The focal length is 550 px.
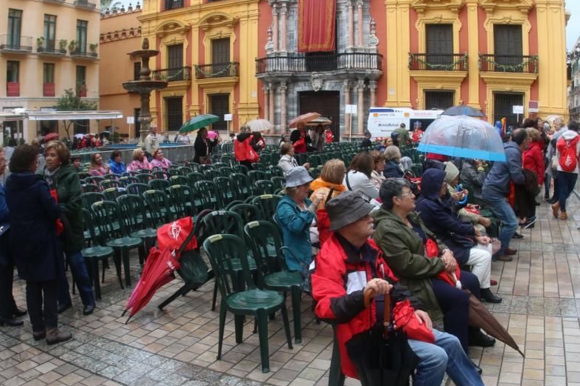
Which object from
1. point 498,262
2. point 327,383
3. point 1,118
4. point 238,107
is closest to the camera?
point 327,383

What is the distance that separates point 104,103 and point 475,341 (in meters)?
39.8

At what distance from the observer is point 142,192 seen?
862 centimetres

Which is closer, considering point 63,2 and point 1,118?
point 1,118

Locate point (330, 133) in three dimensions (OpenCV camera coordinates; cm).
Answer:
(195, -285, 2637)

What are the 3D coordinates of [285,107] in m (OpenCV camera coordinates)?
(-0.25, -4.56, 29.34)

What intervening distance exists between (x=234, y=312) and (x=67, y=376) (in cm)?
142

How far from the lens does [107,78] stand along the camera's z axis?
133 feet

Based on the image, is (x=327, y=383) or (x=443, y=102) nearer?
(x=327, y=383)

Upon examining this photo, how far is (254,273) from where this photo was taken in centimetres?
544

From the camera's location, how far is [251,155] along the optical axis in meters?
12.3

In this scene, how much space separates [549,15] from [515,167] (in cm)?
2217

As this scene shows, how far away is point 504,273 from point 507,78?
71.0 feet

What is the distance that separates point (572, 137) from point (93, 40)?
35.5m

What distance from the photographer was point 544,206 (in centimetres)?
1130

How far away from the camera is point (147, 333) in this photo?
5.20m

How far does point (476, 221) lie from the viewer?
603cm

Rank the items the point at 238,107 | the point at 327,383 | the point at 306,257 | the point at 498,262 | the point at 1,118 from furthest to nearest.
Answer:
the point at 238,107
the point at 1,118
the point at 498,262
the point at 306,257
the point at 327,383

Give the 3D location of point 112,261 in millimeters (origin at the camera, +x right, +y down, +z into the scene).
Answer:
(-2556, 982, 7955)

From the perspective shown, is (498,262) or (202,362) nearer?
(202,362)

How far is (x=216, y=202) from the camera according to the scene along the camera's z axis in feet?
29.0

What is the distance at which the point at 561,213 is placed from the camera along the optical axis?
9.96 m

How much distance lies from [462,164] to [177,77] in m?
26.9
